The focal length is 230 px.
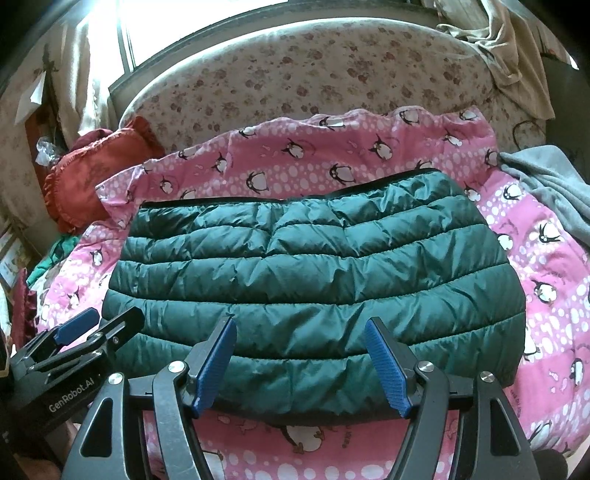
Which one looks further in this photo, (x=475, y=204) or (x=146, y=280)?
(x=475, y=204)

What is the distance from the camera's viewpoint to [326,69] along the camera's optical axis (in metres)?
0.393

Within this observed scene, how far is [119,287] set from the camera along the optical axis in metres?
0.220

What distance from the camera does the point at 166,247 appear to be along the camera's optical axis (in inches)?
8.98

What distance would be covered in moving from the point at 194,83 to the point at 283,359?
712 mm

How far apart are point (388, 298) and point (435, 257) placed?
0.178 feet

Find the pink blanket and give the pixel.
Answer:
(546, 266)

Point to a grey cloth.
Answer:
(553, 185)

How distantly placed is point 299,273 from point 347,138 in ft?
1.208

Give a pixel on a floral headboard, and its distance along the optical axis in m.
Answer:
[313,78], 0.407 m

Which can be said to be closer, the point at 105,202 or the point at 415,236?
the point at 415,236

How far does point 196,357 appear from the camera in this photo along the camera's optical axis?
81mm

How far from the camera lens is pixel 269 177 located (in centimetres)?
48.2

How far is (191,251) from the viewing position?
8.31 inches

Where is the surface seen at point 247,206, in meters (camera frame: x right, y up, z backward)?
(-0.056, 0.061, -0.244)

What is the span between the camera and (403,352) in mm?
82

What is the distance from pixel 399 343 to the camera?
89 mm

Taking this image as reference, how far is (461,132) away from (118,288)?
27.58 inches

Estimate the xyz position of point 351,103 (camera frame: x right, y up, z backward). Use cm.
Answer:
(12.3, 36.2, -41.8)

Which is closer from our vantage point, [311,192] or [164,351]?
[164,351]
